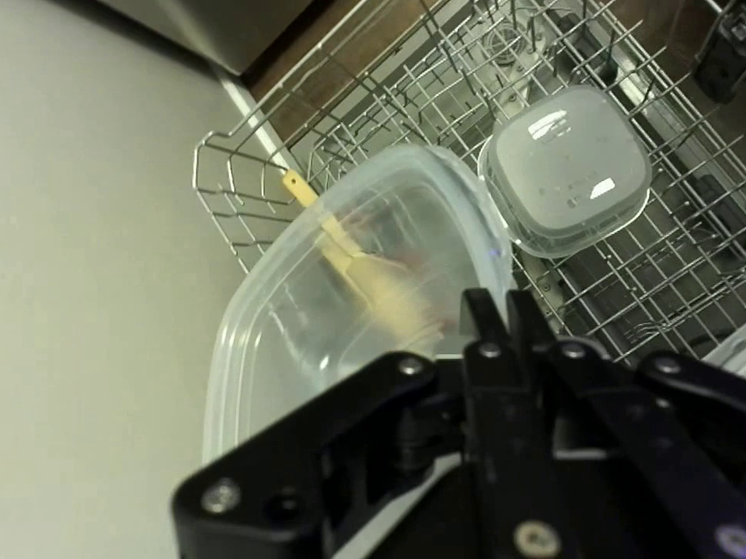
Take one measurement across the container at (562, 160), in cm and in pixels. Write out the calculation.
Real size ~ 15.5 cm
Edges: (531, 105), (602, 238)
Size in pixels = sqrt((602 - 531)**2 + (238 - 105)**2) = 151 px
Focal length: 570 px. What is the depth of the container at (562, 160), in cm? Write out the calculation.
Distance = focal length * real size / size in pixels = 570 * 15.5 / 151 = 58.5 cm
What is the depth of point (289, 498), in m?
0.087
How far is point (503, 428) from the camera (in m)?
0.094
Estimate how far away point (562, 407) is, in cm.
12.1
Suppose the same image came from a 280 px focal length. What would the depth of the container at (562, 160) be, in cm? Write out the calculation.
Distance = focal length * real size / size in pixels = 280 * 15.5 / 151 = 28.7 cm
